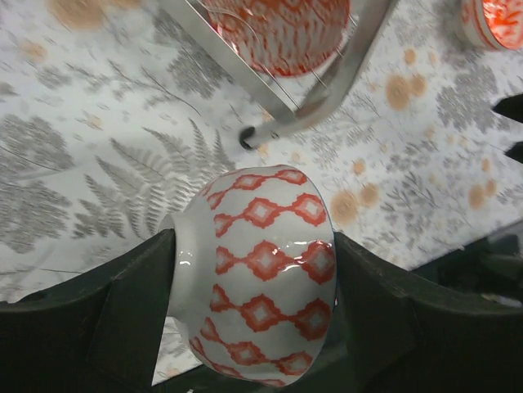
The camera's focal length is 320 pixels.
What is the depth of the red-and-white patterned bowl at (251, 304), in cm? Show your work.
Real size ~ 6.9 cm
Opposite edges: (172, 285), (335, 271)
Apparent size = sqrt((335 - 172)**2 + (285 - 271)**2) = 164 px
Distance = focal length * real size / apparent size = 320 * 6.9 / 164 = 13.5 cm
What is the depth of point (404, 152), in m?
0.42
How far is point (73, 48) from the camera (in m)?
0.26
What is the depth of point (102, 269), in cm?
9.6
